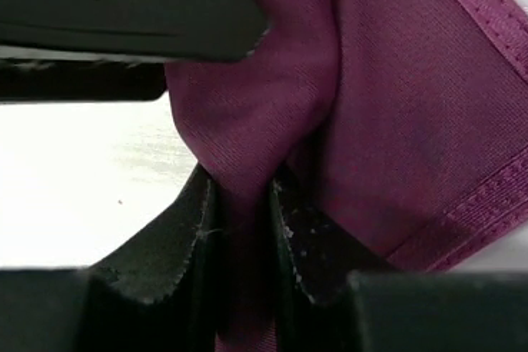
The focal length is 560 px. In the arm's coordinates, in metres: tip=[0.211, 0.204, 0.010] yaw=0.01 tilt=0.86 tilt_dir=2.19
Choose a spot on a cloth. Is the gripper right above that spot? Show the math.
Cloth: pixel (428, 119)
Where the gripper would land: (259, 169)
Gap right in the image ≈ 0.046 m
Gap up in the image ≈ 0.021 m
Image right, in the arm's axes = (cos(yaw), sin(yaw)) = (cos(0.01), sin(0.01)) = (1.000, 0.010)
Image up, in the arm's axes = (-sin(yaw), cos(yaw)) = (-0.010, 1.000)
Move = gap right × image right + gap up × image up = 0.046 × (1.000, 0.010) + 0.021 × (-0.010, 1.000) = (0.046, 0.021) m
New position = tip + move = (0.211, 0.204) + (0.046, 0.021) = (0.257, 0.225) m
Length of the move = √(0.046² + 0.021²) = 0.051 m
Lined up (within 0.02 m)? 0.051 ≥ 0.02, so no
